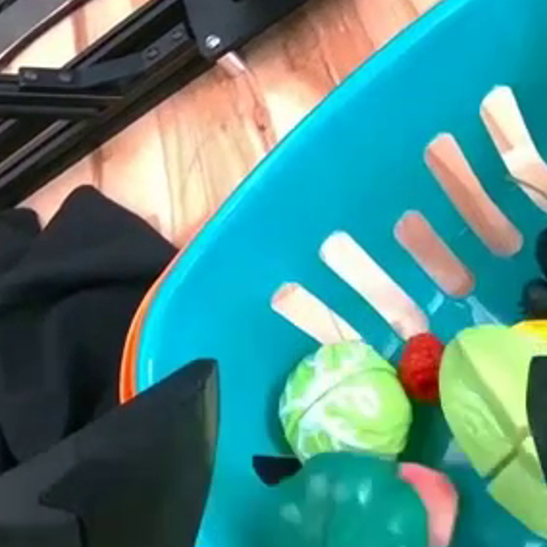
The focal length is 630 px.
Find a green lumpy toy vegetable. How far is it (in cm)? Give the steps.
Position in the image: (345, 544)
Edges: (264, 537), (428, 537)
Span in the image = 428 - 264 = 164 px
Physical span ≈ 5.1 cm
Depth = focal length × physical span / span in the image = 630 × 5.1 / 164 = 19.6 cm
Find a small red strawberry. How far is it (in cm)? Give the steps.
Position in the image: (422, 349)
Edges: (416, 399), (424, 334)
Span in the image = √((424 - 416)² + (399 - 334)²) = 65 px
Physical span ≈ 2.6 cm
Depth = focal length × physical span / span in the image = 630 × 2.6 / 65 = 25.2 cm
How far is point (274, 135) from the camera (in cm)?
35.2
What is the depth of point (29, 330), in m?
0.322
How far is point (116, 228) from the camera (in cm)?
33.5
